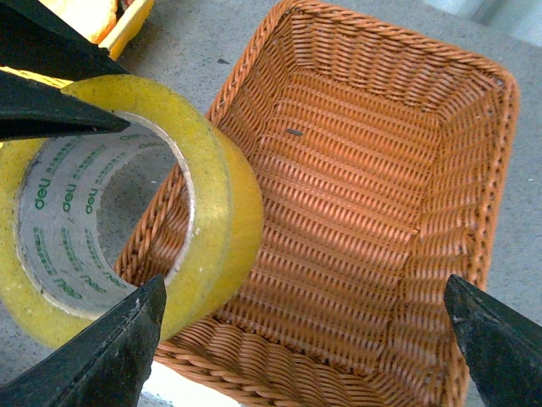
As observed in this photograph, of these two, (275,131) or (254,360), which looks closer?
(254,360)

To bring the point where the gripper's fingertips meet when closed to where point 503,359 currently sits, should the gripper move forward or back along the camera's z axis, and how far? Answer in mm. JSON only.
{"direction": "back", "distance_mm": 23}

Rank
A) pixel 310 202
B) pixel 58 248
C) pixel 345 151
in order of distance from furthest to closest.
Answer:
1. pixel 345 151
2. pixel 310 202
3. pixel 58 248

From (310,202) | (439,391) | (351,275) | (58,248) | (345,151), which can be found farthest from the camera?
(345,151)

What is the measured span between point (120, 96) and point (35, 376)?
104mm

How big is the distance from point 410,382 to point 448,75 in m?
0.282

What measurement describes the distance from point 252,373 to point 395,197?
0.656 ft

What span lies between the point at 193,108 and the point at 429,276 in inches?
9.03

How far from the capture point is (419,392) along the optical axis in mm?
230

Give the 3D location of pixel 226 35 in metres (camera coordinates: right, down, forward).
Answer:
(-0.053, -0.204, 0.397)

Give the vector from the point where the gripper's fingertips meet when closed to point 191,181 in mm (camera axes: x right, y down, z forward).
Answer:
(-37, -32, 24)

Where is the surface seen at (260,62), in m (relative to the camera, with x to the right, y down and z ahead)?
(-0.010, -0.135, 0.313)

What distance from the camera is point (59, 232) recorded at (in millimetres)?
157

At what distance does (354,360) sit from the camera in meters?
0.261

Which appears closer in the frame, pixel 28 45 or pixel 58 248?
pixel 28 45

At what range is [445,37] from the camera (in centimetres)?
42.0

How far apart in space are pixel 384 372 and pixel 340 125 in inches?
8.91

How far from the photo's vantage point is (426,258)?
27.9 cm

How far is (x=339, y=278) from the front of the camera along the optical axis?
28.3 cm

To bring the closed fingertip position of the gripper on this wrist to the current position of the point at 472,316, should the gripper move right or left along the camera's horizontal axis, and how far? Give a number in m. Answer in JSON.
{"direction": "right", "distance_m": 0.044}

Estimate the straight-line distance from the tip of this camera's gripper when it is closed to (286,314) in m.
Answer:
0.181

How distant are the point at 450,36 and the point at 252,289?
1.317 ft

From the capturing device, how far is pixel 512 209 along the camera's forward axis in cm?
33.4

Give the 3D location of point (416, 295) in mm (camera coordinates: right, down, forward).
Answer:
(116, 71, 270)

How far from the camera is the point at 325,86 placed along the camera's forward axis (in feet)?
1.179

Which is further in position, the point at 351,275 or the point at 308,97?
the point at 308,97

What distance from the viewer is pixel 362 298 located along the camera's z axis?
0.279 m
